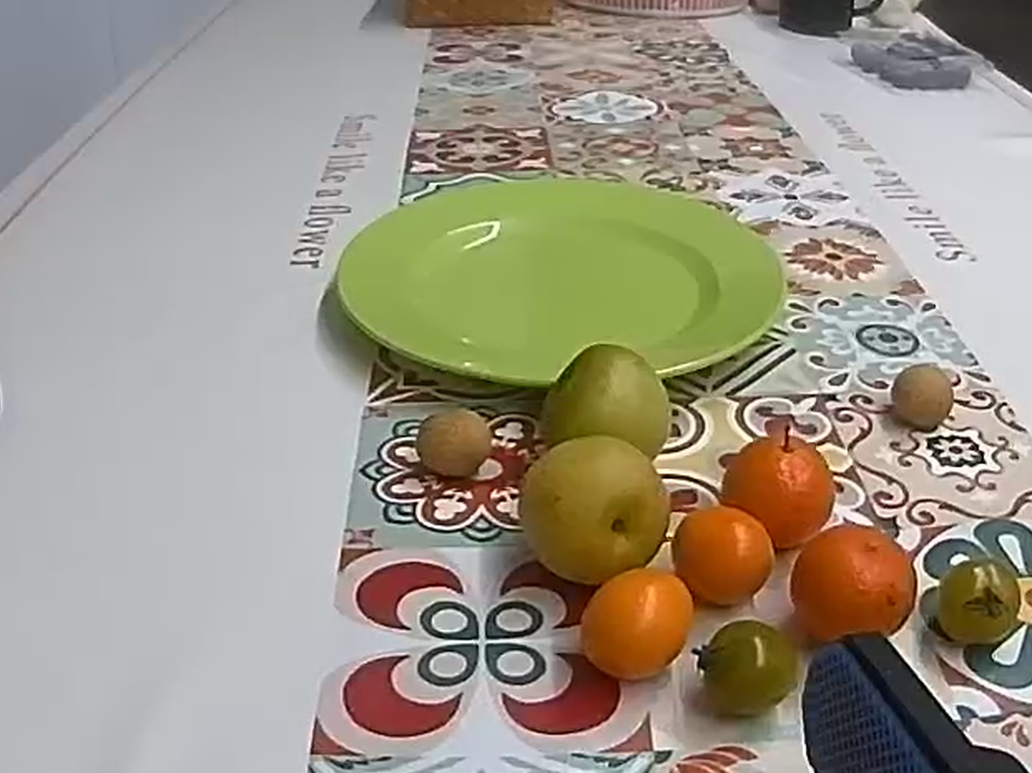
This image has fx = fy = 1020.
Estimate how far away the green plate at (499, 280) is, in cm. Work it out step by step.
Actual size ≈ 21.9 cm
Edge pixels: (336, 281), (783, 281)
Size in pixels = 783 - 336 = 447 px
Depth = focal length * actual size / size in pixels = 1020 * 21.9 / 447 = 50.0 cm
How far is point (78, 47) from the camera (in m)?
1.955
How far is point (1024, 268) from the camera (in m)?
0.510
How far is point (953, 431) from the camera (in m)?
0.386
